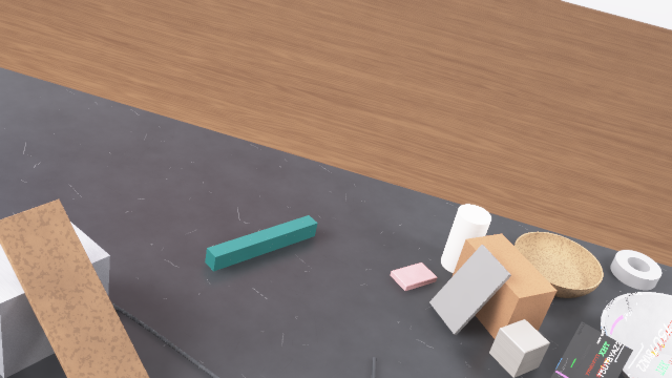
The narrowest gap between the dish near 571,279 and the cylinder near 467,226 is 54 mm.
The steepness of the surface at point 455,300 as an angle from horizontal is 59 degrees.
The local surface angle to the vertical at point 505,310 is 0 degrees.
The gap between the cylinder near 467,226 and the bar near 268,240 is 170 mm.
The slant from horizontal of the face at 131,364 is 39 degrees.
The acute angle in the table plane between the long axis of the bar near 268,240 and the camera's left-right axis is 40 degrees.
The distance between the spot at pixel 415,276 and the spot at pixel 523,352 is 175 mm.
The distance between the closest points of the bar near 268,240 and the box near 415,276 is 113 mm.
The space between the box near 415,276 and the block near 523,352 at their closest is 123 mm.
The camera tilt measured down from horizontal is 32 degrees.
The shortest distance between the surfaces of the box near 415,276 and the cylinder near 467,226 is 31 mm.
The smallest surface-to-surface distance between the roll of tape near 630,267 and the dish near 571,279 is 39 mm.
